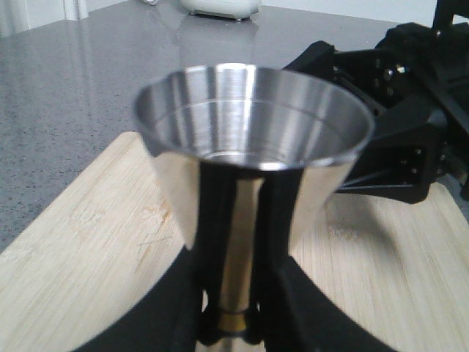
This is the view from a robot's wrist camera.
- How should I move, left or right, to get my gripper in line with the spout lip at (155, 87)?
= left
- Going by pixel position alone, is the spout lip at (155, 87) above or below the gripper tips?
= above
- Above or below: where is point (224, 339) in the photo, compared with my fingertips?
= below
